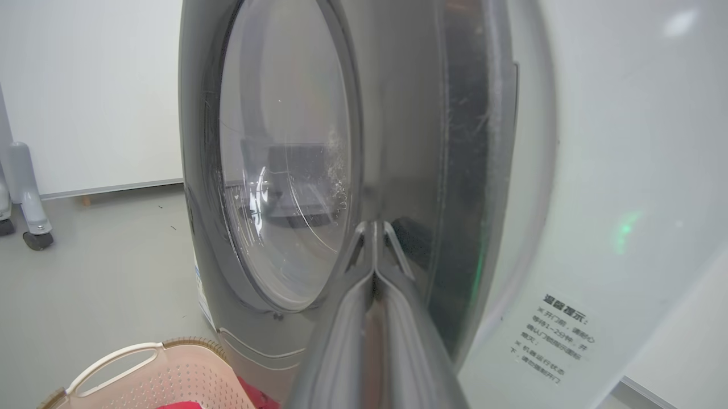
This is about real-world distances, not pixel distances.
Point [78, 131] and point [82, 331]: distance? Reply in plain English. They're about 57.1 cm apart.
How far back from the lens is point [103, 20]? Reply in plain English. It's about 70.7 cm away.
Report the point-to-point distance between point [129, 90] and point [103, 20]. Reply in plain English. The distance is about 17.8 cm.
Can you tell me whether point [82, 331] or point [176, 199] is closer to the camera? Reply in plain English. I'd say point [82, 331].
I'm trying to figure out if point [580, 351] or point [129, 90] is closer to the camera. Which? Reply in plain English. The nearer one is point [580, 351].
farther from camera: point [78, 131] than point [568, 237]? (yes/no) yes
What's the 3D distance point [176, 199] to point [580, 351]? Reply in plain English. It comes to 131.9 cm.
